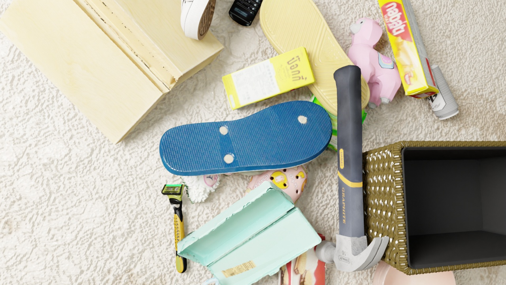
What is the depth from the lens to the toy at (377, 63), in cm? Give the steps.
Edge pixels: (357, 20), (390, 102)
Real size across the view ≈ 16.6 cm
Apparent size = √((390 − 357)² + (102 − 20)²) = 88 px
Focal length ≈ 360 px
Distance from the camera = focal length × real size ÷ apparent size = 360 × 16.6 ÷ 88 = 67.9 cm
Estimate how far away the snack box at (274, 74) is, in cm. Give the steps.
Edge pixels: (225, 92), (310, 64)
Real size across the view ≈ 14.9 cm
Apparent size = √((310 − 225)² + (92 − 64)²) = 89 px
Distance from the camera = focal length × real size ÷ apparent size = 360 × 14.9 ÷ 89 = 60.3 cm
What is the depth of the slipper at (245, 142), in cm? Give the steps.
Edge pixels: (162, 162), (331, 125)
Real size across the view ≈ 28.4 cm
Apparent size = √((331 − 162)² + (162 − 125)²) = 173 px
Distance from the camera = focal length × real size ÷ apparent size = 360 × 28.4 ÷ 173 = 59.1 cm
